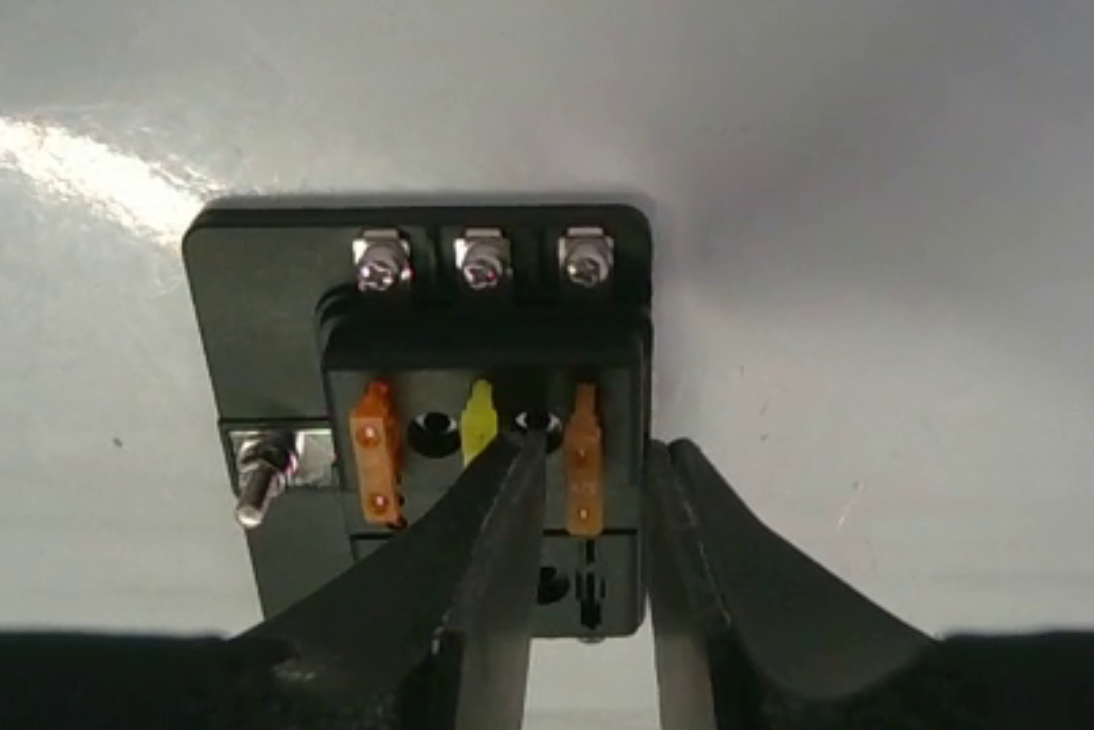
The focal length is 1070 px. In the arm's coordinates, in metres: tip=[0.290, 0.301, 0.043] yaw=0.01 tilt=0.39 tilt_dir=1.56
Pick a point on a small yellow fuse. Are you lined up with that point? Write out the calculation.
Small yellow fuse: pixel (481, 411)
Where the gripper would land: (574, 432)
Gap right in the image ≈ -0.013 m
Gap up in the image ≈ 0.005 m
Image right, in the arm's axes = (cos(yaw), sin(yaw)) = (cos(0.01), sin(0.01)) = (1.000, 0.010)
Image up, in the arm's axes = (-sin(yaw), cos(yaw)) = (-0.010, 1.000)
Move = gap right × image right + gap up × image up = -0.013 × (1.000, 0.010) + 0.005 × (-0.010, 1.000) = (-0.013, 0.005) m
New position = tip + move = (0.290, 0.301) + (-0.013, 0.005) = (0.277, 0.306) m
Length of the move = √((-0.013)² + 0.005²) = 0.014 m
Lined up (within 0.02 m)? 0.014 < 0.02, so yes
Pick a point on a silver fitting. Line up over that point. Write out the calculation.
Silver fitting: pixel (378, 248)
Where the gripper would land: (574, 432)
Gap right in the image ≈ -0.029 m
Gap up in the image ≈ 0.022 m
Image right, in the arm's axes = (cos(yaw), sin(yaw)) = (cos(0.01), sin(0.01)) = (1.000, 0.010)
Image up, in the arm's axes = (-sin(yaw), cos(yaw)) = (-0.010, 1.000)
Move = gap right × image right + gap up × image up = -0.029 × (1.000, 0.010) + 0.022 × (-0.010, 1.000) = (-0.029, 0.022) m
New position = tip + move = (0.290, 0.301) + (-0.029, 0.022) = (0.261, 0.323) m
Length of the move = √((-0.029)² + 0.022²) = 0.036 m
Already lined up (within 0.02 m)? 0.036 ≥ 0.02, so no
